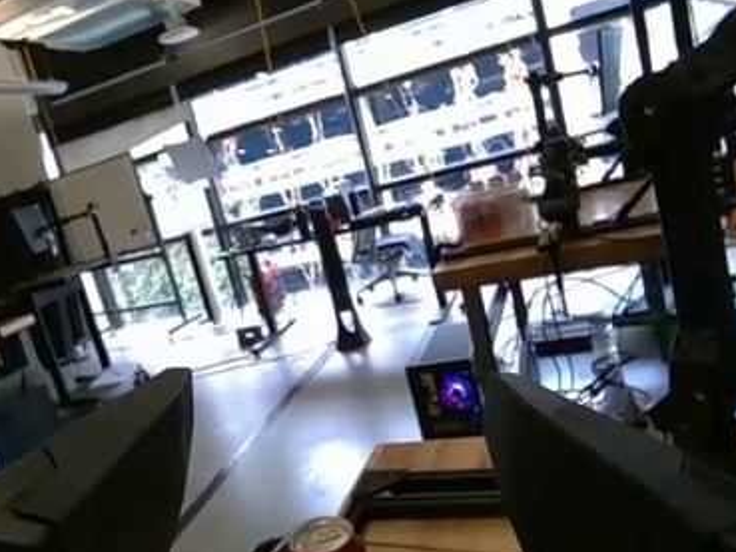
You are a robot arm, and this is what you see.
is the point at (419, 26) behind the point at (26, 337) depth-wise
Yes or no?
Yes.
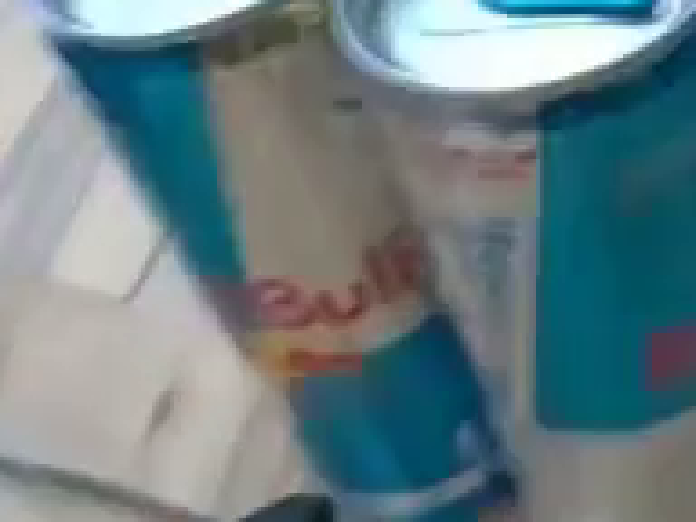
is the point at (618, 415) behind the point at (266, 520) depth-wise
Yes or no?
Yes.
